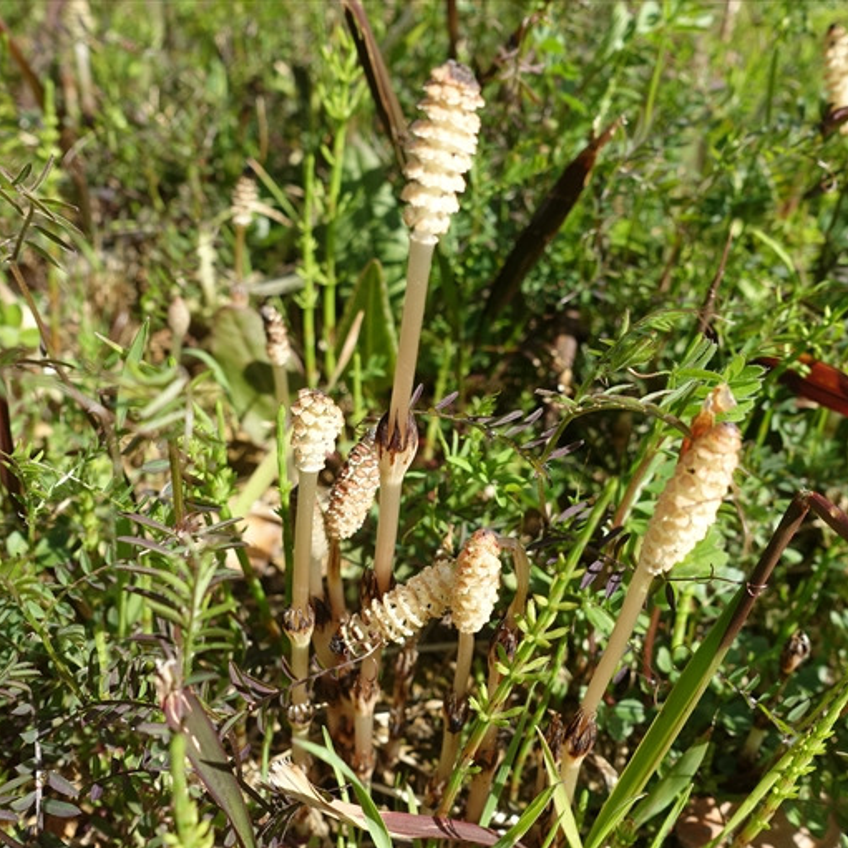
(1) I need the length of the horsetail cone near (694, 488).
(A) 0.059 m
(B) 0.113 m
(C) 0.031 m
(D) 0.215 m
Solution: C
(2) will need to grip the horsetail cone near (694, 488), how wide is it
I need it in m.
Solution: 0.009 m
(3) So how far away from us is the horsetail cone near (694, 488) in this picture?
(A) 0.207 m
(B) 0.416 m
Solution: A
